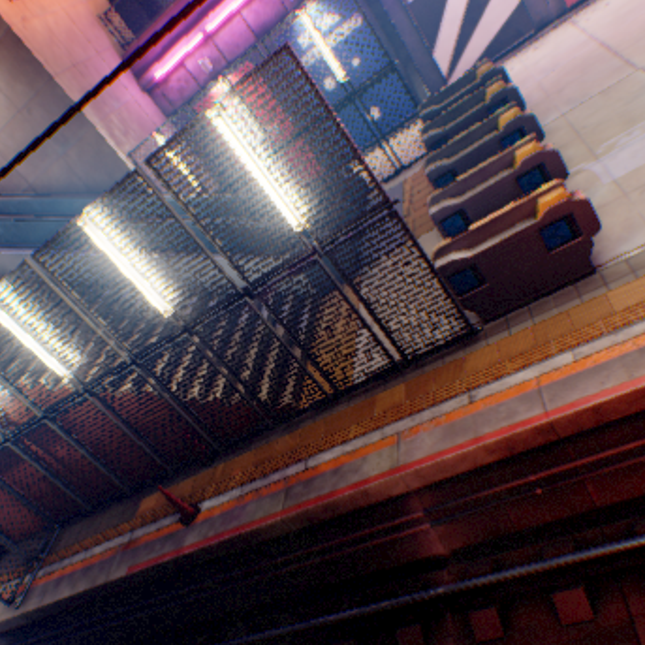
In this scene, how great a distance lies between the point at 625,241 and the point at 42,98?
15.1m

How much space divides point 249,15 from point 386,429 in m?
15.2

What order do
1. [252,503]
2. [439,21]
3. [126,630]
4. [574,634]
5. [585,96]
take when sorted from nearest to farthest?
1. [574,634]
2. [252,503]
3. [126,630]
4. [585,96]
5. [439,21]

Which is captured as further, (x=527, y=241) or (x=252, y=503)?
(x=252, y=503)

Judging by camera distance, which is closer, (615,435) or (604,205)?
(615,435)

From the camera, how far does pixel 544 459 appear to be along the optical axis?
24.9 feet

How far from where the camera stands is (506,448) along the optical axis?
298 inches

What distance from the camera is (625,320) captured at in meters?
7.82

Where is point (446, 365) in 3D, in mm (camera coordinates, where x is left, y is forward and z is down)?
(-1832, 9252, 708)

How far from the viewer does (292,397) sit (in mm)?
10272

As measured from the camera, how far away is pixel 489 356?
347 inches

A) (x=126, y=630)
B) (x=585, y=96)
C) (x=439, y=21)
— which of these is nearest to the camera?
(x=126, y=630)

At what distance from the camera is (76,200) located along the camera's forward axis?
57.7 feet

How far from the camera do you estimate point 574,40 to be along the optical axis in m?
16.9

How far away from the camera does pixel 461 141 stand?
12.2 m

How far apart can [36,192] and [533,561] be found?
55.9 ft

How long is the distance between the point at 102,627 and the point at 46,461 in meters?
3.50

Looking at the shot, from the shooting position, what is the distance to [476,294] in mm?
9237

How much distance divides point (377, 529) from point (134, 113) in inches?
623

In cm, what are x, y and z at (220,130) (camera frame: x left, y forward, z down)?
(134, 789, -241)

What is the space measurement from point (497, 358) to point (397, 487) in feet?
7.58

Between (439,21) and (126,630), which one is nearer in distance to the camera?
(126,630)

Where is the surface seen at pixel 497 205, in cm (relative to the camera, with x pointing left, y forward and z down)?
(-286, 1056, -187)
